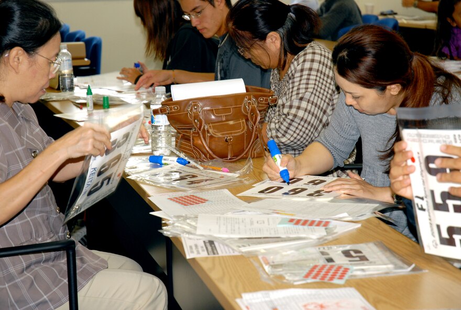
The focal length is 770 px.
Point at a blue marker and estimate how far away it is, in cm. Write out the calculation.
Pixel: (277, 160)
Edge pixels: (269, 140), (288, 184)
Size in the image = sqrt((288 - 269)^2 + (184 - 140)^2) = 48 px
True size: about 12.6 cm
Distance = focal length * true size / size in the image = 770 * 12.6 / 48 = 202.1 cm
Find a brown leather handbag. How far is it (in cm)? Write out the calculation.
Pixel: (220, 124)
Edge pixels: (154, 113), (276, 102)
Size in the image = sqrt((276 - 154)^2 + (113 - 102)^2) = 122 px
True size: about 34.7 cm
Distance = focal length * true size / size in the image = 770 * 34.7 / 122 = 219.0 cm
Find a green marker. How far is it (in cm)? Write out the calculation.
Pixel: (89, 100)
Edge pixels: (89, 85), (89, 113)
Size in the image = 113 - 85 = 28 px
True size: about 10.2 cm
Distance = focal length * true size / size in the image = 770 * 10.2 / 28 = 280.5 cm
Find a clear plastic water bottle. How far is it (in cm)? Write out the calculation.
Pixel: (160, 125)
Edge pixels: (158, 86), (161, 155)
Size in the image = sqrt((161 - 158)^2 + (155 - 86)^2) = 69 px
True size: about 20.7 cm
Distance = focal length * true size / size in the image = 770 * 20.7 / 69 = 231.0 cm
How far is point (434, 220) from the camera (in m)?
1.57
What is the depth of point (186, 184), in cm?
199.0
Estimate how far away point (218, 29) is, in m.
2.94
